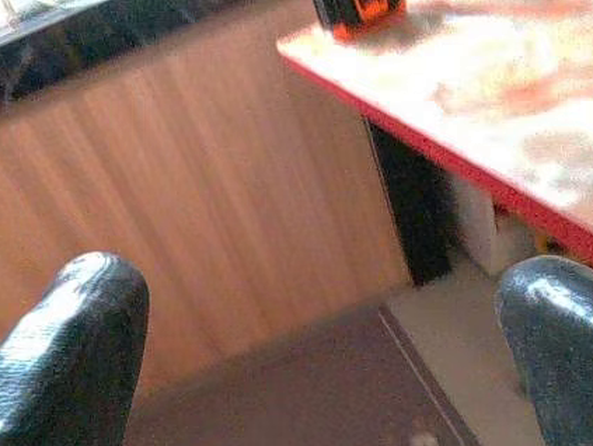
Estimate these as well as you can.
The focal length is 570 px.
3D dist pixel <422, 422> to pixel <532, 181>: 78.9 centimeters
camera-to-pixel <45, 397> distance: 6.3 centimeters
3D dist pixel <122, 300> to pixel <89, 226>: 101.3 centimeters
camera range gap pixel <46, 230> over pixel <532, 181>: 75.8 centimeters
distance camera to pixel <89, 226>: 103.8 centimeters
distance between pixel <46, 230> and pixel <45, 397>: 105.4 centimeters
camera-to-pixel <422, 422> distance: 95.9 centimeters
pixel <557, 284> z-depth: 9.2 centimeters
